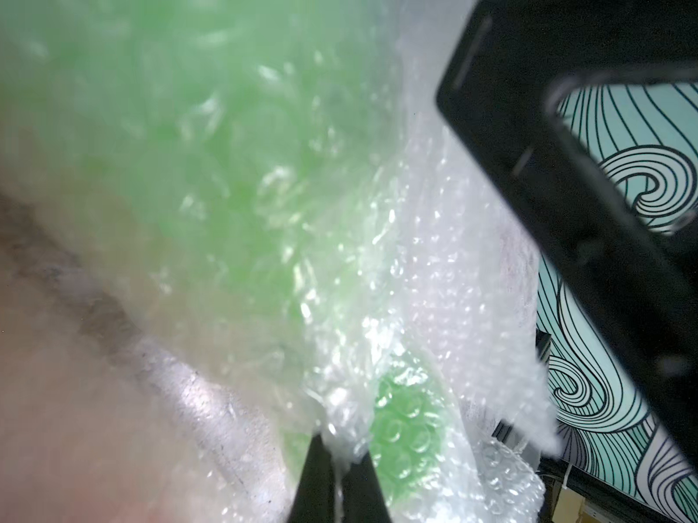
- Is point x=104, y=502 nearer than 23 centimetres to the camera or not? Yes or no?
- Yes.
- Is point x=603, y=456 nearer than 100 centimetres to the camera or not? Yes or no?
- Yes.
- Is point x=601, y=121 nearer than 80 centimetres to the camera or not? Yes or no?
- Yes.
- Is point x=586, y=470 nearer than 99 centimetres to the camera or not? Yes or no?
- Yes.
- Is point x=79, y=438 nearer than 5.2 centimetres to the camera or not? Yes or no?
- No.
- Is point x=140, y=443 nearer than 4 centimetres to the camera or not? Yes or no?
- No.
